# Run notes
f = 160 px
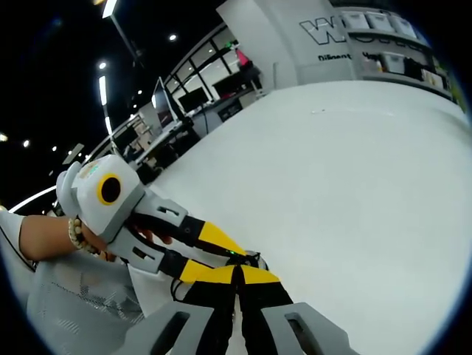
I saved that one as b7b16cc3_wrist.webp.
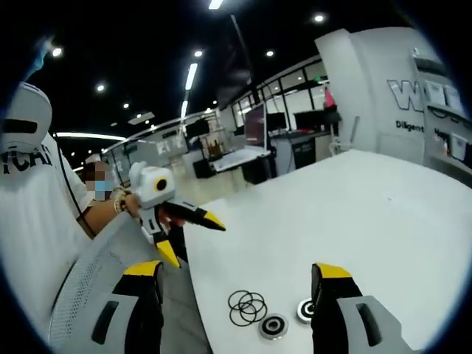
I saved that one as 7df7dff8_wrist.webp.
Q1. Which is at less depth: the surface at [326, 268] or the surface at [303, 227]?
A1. The surface at [326, 268]

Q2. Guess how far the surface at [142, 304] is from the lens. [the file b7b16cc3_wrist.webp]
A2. 6.0 in

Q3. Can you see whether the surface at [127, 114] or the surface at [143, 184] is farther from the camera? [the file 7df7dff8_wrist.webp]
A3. The surface at [127, 114]

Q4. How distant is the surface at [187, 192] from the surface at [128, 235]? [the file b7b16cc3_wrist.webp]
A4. 8.4 in

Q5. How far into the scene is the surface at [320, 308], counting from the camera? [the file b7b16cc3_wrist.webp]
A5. 3.4 in

